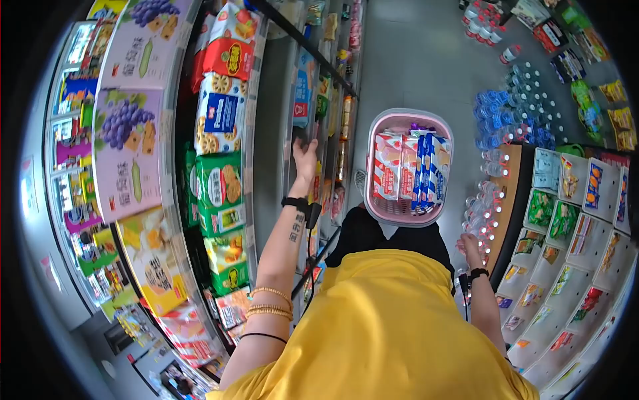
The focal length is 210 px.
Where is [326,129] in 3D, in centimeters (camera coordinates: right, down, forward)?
(-2.6, -29.7, 88.1)

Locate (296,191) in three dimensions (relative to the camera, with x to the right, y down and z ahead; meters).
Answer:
(-0.089, -0.011, 0.503)

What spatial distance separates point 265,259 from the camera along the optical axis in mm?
408

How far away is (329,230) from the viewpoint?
1.25 meters

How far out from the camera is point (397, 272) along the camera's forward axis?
15.96 inches

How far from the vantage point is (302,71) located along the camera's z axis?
1.883 feet

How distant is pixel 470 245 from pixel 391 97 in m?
1.41

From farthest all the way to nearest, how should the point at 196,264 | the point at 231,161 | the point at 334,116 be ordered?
the point at 334,116 > the point at 196,264 > the point at 231,161

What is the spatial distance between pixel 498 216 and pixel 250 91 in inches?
55.55

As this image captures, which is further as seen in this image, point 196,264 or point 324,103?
point 324,103

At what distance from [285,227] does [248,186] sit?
12.4 cm

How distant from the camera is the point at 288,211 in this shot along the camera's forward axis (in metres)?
0.48

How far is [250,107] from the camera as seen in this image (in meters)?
0.38

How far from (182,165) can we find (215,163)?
9.3 cm

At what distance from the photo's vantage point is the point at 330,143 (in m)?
1.04

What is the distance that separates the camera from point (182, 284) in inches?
12.21

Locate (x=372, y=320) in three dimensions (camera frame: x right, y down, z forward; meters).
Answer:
(0.059, 0.181, 0.256)

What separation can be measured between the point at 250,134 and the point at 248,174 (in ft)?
0.29

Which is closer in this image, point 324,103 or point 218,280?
point 218,280

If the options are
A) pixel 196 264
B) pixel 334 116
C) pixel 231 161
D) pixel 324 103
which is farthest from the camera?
pixel 334 116

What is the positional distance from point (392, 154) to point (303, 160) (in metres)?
0.32

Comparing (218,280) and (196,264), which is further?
(196,264)

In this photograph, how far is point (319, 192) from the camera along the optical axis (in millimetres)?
942
